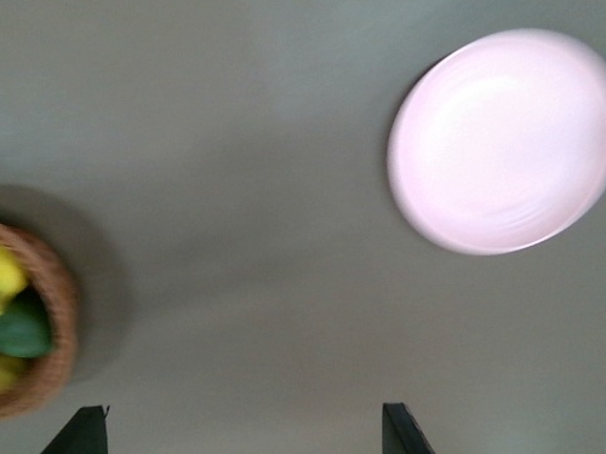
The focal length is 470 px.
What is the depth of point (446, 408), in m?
0.540
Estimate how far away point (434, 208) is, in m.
0.453
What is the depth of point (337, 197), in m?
0.473
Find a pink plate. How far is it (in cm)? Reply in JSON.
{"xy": [508, 134], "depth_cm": 43.6}
